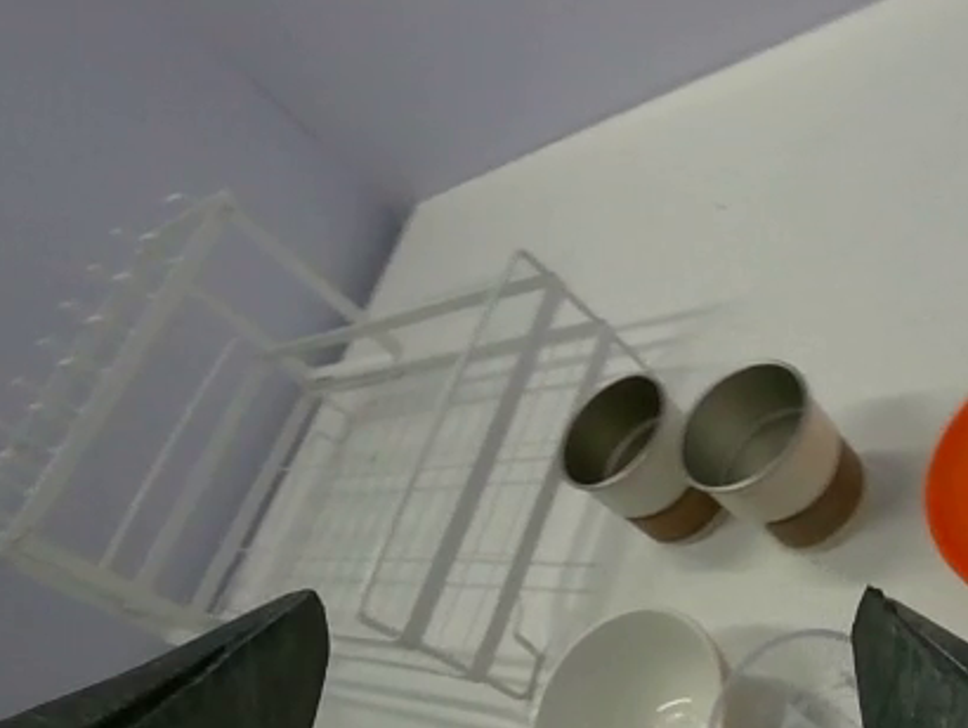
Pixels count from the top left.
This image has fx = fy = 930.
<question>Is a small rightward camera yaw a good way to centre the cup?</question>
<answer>yes</answer>
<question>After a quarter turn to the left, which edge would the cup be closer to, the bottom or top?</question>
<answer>top</answer>
